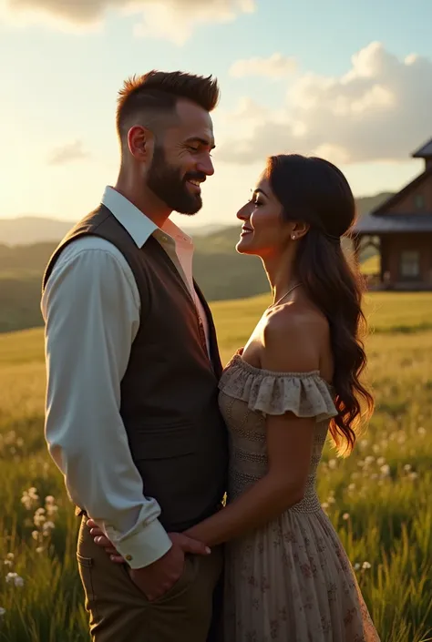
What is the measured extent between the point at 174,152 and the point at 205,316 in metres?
0.72

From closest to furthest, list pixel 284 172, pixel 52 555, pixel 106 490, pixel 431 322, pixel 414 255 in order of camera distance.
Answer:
pixel 106 490
pixel 284 172
pixel 52 555
pixel 431 322
pixel 414 255

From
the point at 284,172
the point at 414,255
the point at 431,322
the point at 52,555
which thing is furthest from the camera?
the point at 414,255

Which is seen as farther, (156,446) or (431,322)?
(431,322)

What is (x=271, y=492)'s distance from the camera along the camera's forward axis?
2.92 metres

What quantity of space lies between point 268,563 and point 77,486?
857mm

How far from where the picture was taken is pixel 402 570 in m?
4.52

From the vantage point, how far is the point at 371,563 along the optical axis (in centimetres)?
486

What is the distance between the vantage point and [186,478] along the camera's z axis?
2.96 meters

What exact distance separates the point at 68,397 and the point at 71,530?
2.96 meters

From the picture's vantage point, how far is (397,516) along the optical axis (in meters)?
5.77

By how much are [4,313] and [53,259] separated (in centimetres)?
4508

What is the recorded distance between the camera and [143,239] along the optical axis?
9.59 ft

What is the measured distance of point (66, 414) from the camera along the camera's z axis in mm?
2656

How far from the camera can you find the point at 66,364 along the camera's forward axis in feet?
8.73

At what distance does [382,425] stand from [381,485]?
2.43 metres

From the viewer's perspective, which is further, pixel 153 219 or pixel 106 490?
pixel 153 219

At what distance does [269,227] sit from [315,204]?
20 cm

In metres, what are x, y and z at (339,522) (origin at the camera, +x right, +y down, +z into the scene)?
(0.87, 1.42, 5.72)

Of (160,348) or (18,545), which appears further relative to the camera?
(18,545)

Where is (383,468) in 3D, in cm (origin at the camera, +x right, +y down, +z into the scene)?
(128, 113, 621)

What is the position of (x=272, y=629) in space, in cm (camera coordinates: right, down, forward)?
(21, 116, 305)

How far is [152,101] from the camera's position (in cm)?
311
